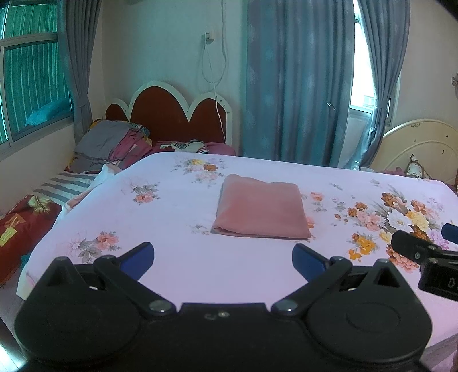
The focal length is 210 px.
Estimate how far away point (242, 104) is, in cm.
173.4
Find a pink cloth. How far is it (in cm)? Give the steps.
Position in the image: (260, 210)
Edge pixels: (218, 202), (305, 216)
Size in the image = √((305 − 218)² + (216 − 202)²) = 88 px
Real size ≈ 26.7 cm
Distance from the camera = focal length × real size / size in the image = 210 × 26.7 / 88 = 63.7 cm
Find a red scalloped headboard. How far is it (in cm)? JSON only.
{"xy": [172, 114], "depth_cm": 185.8}
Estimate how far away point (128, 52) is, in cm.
169.6
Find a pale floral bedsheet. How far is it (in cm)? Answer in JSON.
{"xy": [177, 257], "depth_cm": 48.4}
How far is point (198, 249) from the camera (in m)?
0.510
